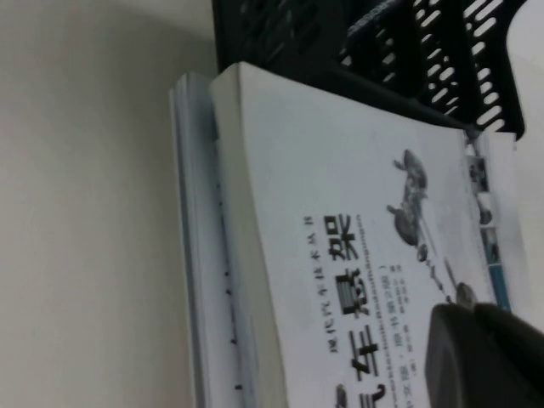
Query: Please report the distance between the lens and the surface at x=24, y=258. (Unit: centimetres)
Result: 23.7 centimeters
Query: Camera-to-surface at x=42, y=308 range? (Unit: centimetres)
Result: 23.6 centimeters
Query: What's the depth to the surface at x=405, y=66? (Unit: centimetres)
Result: 42.3 centimeters
